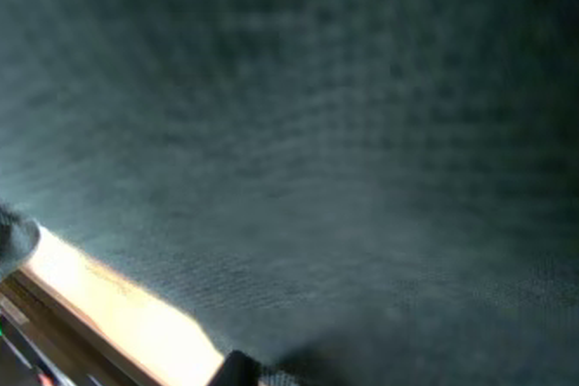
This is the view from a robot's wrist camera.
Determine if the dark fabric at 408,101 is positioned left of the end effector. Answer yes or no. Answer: no
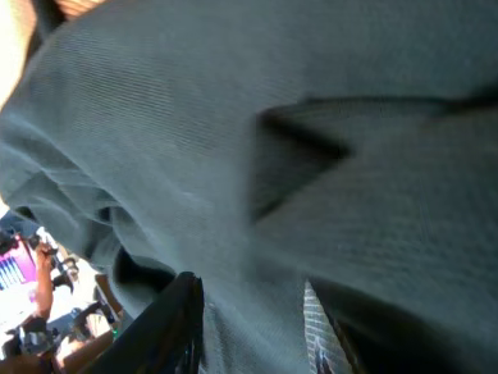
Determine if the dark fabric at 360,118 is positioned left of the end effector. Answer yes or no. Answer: no
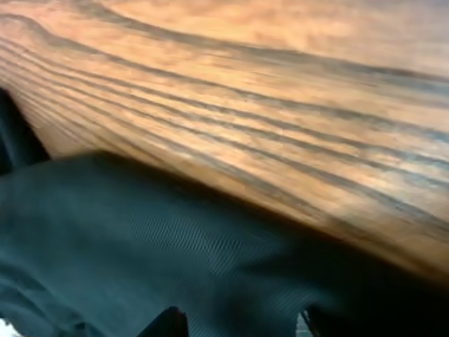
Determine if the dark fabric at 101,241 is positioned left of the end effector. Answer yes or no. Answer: yes
